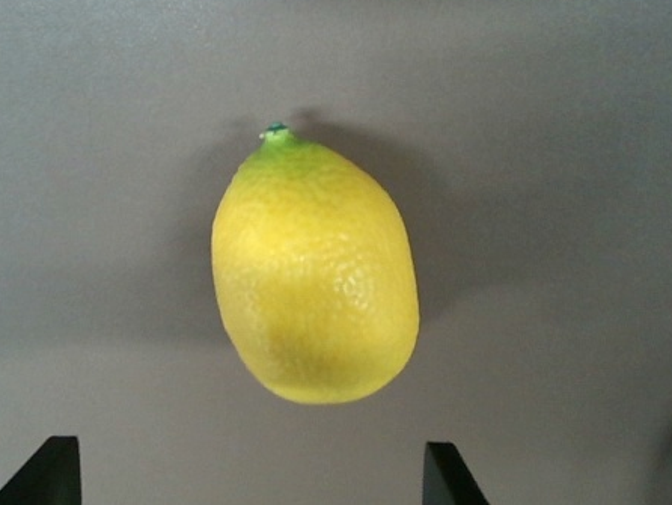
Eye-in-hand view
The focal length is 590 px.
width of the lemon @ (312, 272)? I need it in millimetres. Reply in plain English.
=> The width across the lemon @ (312, 272) works out to 58 mm.
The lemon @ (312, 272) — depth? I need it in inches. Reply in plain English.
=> The lemon @ (312, 272) is at a depth of 6.2 in.
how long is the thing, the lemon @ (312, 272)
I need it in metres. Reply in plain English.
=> The estimated length of the lemon @ (312, 272) is 0.082 m.
